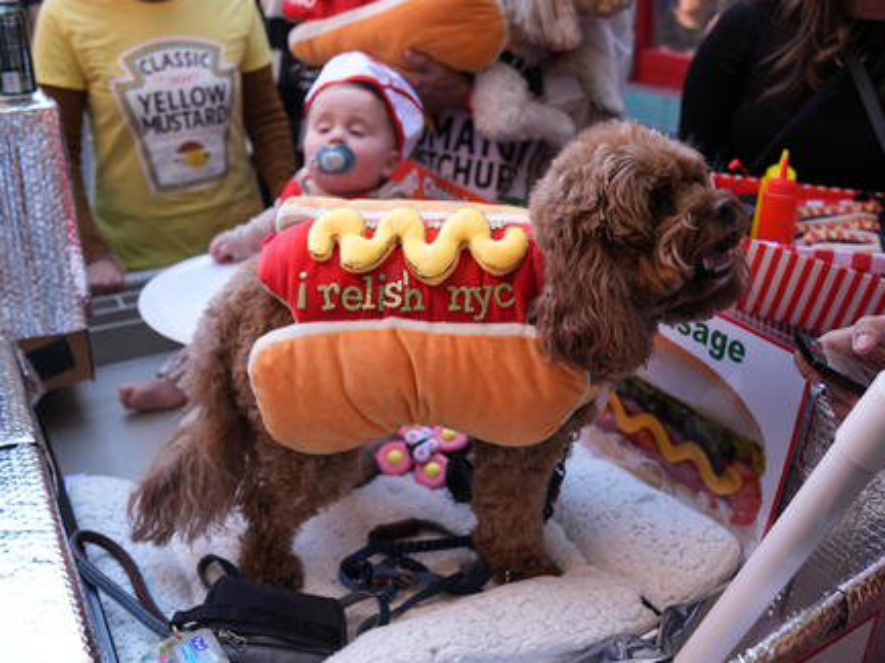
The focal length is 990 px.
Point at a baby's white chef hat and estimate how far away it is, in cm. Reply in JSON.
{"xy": [384, 84], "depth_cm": 125.5}
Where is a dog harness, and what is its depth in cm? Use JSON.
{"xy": [408, 328], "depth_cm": 93.1}
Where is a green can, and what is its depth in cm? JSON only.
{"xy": [1, 43], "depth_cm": 117.4}
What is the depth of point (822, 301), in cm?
95.3
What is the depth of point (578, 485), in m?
1.170
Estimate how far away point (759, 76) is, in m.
1.338
